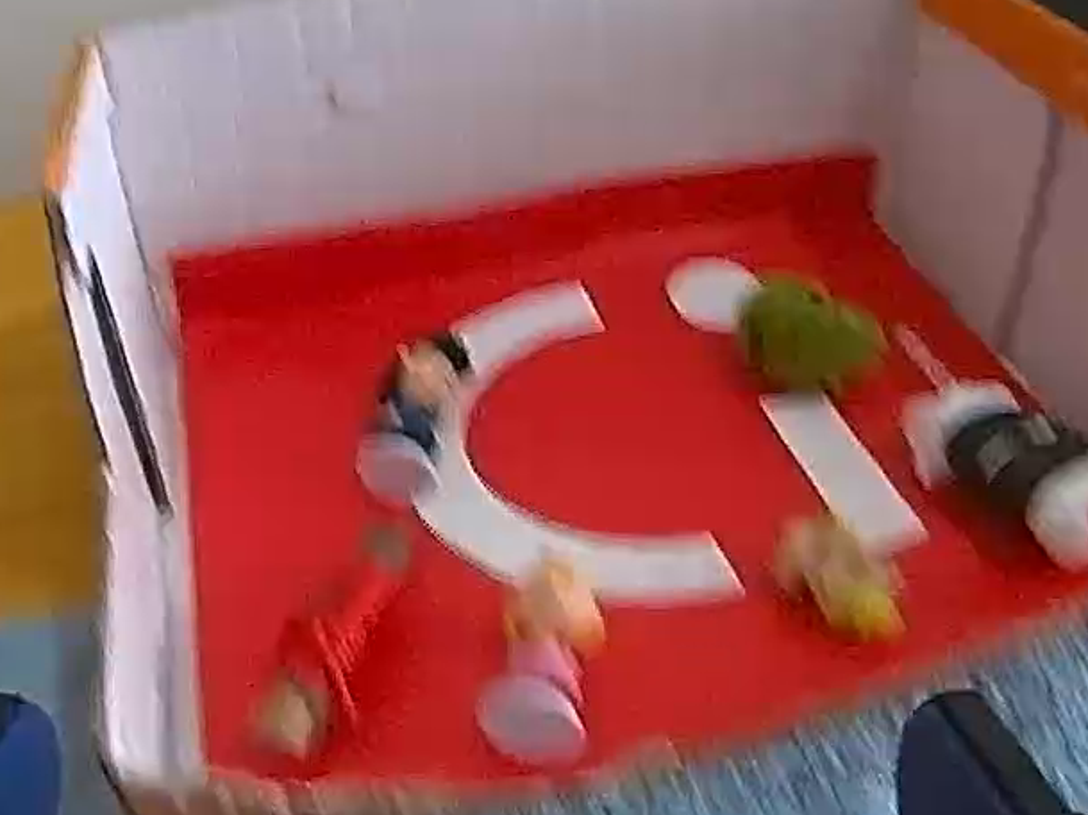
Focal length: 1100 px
Would 'it's to the right of the blonde figurine at (545, 644)' be a correct hint for locating the green leafy toy at (804, 331) in this photo? yes
Zoomed in at the top of this image and scrolling down, which of the red toy at (331, 653) or the green leafy toy at (804, 331) comes into view first? the green leafy toy
If you convert top-origin pixel y to y-up coordinates using y' = height - y, which has the smaller y', the red toy at (331, 653) or the green leafy toy at (804, 331)? the red toy
Hit the red toy at (331, 653) from its right side, as seen in the image: would it move toward the picture's middle? no
If this photo were flipped horizontally, left to right, would the dark-haired figurine at (415, 403) be on the right or left side of the green leafy toy at (804, 331)? right
Which piece, right or left, would the blonde figurine at (545, 644) land in if the picture were sliced top to bottom at a point between the red toy at (331, 653) and the blonde figurine at (545, 644)? right
